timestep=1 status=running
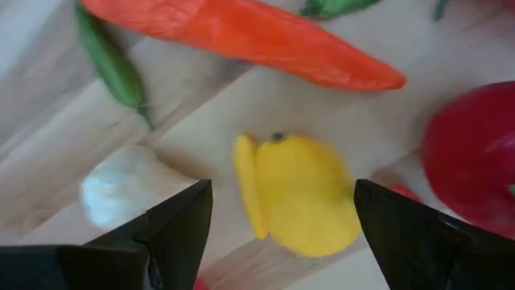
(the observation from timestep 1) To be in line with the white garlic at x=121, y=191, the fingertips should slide 3.0in to the left.
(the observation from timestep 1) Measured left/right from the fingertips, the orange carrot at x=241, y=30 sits 0.7in to the left.
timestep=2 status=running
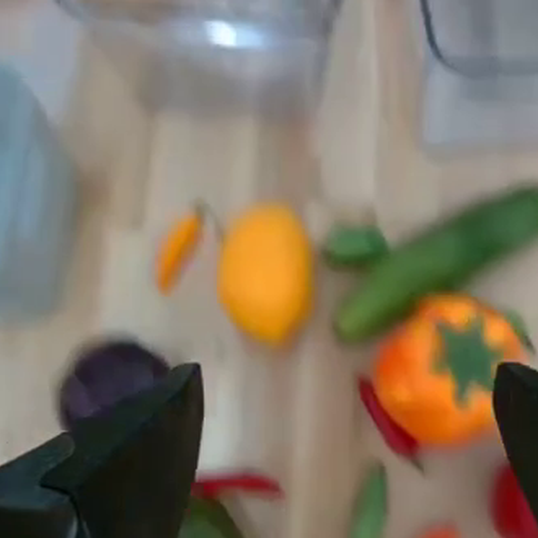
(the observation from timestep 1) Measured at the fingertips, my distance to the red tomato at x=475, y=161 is 2.9in.
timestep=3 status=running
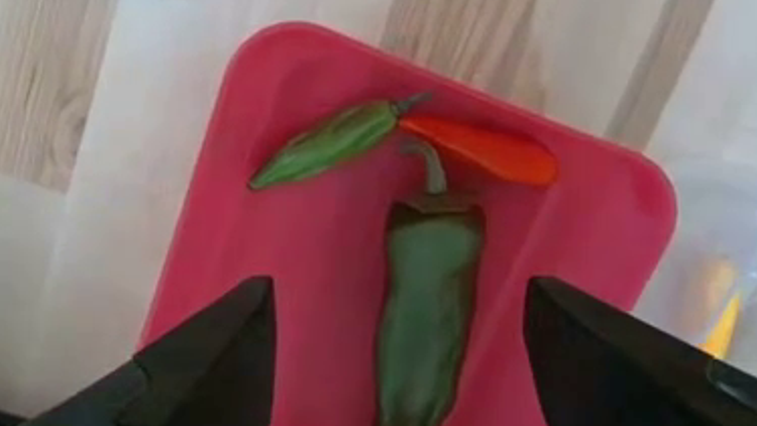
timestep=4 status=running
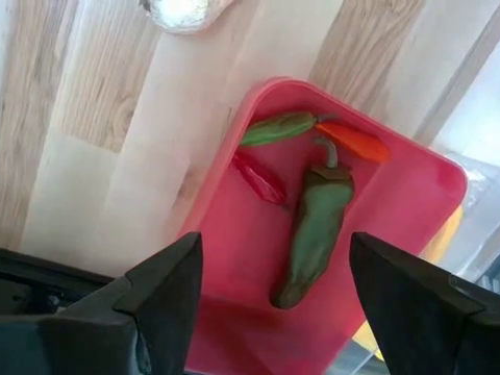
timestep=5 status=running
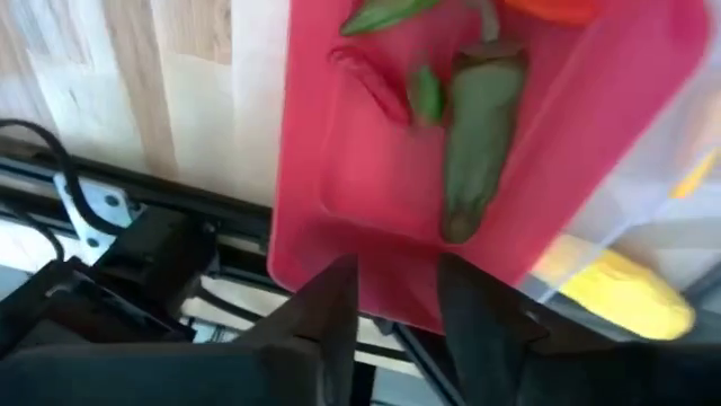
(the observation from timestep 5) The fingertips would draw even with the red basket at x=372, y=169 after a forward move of 5.0in.
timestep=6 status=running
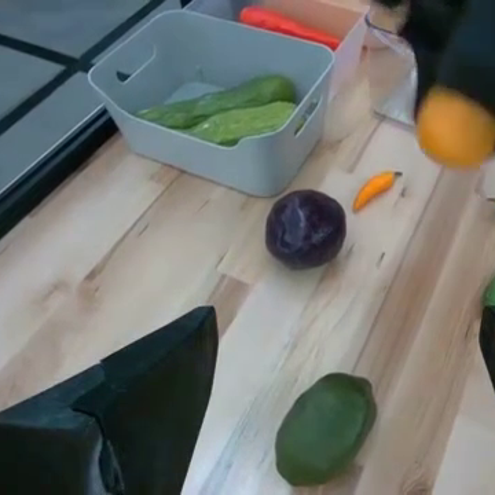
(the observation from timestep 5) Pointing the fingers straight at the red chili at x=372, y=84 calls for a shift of 0.3in to the left and 2.0in up.
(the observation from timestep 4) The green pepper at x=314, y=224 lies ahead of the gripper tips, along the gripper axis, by 3.9in.
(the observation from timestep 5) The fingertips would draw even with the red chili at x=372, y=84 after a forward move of 3.8in.
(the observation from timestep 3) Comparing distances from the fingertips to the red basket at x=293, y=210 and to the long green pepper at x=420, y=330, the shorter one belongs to the long green pepper.
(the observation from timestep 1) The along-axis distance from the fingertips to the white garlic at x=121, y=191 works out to 0.5in.
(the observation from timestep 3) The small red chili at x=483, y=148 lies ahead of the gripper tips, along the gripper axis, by 4.7in.
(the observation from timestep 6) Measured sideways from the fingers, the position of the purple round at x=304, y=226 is 0.5in to the left.
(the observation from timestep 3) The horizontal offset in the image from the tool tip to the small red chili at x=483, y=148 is 1.5in to the right.
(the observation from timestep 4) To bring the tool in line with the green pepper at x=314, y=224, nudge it right.
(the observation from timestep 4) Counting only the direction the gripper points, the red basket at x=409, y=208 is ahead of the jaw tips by 3.7in.
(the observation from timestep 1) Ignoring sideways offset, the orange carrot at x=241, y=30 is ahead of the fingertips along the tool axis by 0.8in.
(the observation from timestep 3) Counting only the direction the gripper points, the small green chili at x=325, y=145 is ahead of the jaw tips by 4.6in.
